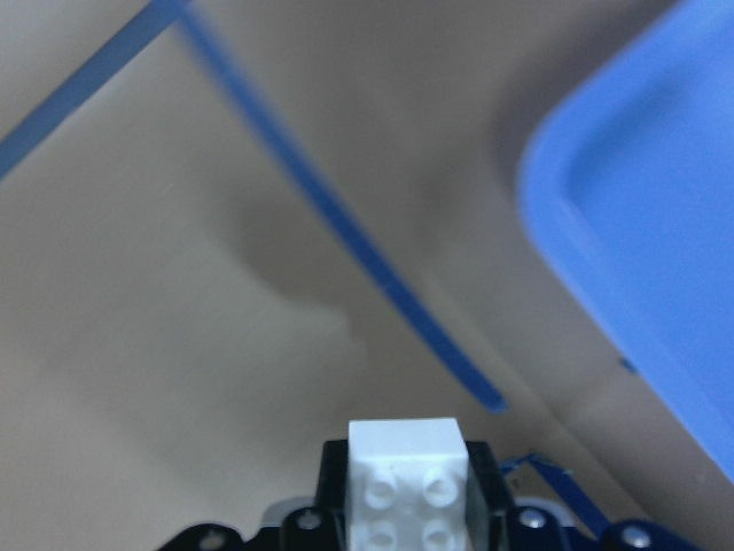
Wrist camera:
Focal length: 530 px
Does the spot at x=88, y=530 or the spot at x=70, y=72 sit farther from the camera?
the spot at x=88, y=530
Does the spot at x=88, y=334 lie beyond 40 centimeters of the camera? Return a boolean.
false
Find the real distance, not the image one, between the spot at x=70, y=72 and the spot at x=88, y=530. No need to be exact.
20 centimeters
